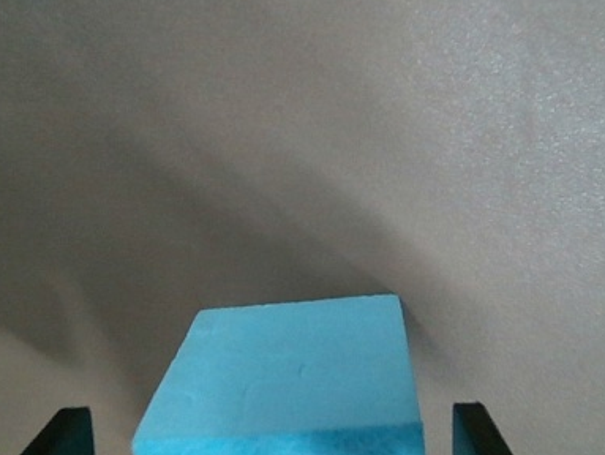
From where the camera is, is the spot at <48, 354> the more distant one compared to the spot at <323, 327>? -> Yes
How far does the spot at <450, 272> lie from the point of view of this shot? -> That's 0.174 m.
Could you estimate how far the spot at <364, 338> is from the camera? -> The depth is 0.154 m.
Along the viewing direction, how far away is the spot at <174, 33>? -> Depth: 0.159 m.
